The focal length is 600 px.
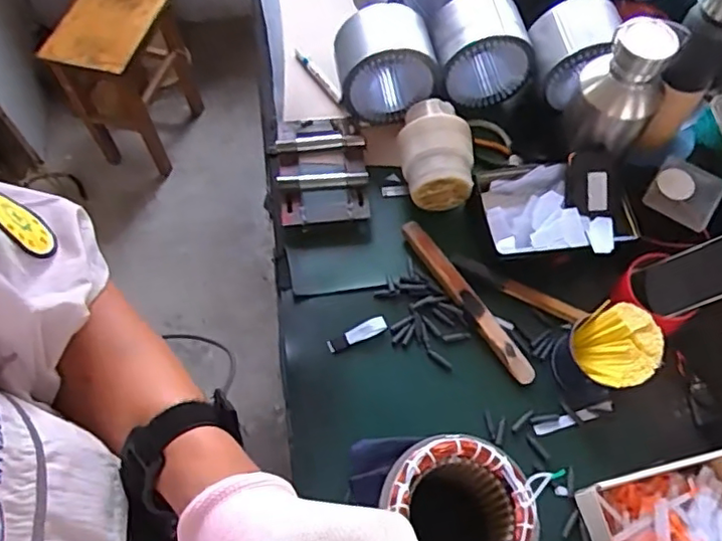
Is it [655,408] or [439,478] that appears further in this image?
[655,408]

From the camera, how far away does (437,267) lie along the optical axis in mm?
870

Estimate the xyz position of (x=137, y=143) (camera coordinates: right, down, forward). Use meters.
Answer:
(-0.704, -0.400, 1.891)

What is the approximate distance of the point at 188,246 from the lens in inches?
71.64

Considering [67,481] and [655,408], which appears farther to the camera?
[655,408]

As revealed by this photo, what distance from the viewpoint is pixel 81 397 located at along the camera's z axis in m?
0.351

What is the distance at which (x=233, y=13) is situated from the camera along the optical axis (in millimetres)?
2112

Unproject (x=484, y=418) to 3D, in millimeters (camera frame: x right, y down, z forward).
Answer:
(165, 199, 805)

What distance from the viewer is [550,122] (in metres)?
1.011

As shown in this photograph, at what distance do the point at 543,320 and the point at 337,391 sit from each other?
1.021ft

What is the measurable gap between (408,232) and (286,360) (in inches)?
10.12

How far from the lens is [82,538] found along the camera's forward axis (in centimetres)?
28.4

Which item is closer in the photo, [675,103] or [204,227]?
[675,103]

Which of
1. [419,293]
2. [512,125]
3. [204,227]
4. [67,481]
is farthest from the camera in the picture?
[204,227]

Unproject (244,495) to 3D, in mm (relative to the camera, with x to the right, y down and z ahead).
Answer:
(-54, 105, 280)

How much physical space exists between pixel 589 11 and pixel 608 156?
0.264 m

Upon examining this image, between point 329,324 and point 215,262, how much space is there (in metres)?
0.939

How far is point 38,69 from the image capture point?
2.141 m

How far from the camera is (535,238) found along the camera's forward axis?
0.868 meters

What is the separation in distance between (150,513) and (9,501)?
8.4 cm

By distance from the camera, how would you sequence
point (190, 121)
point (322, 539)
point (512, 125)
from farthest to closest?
point (190, 121) > point (512, 125) > point (322, 539)

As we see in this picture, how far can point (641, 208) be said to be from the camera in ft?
3.036

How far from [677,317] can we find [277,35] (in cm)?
84.3
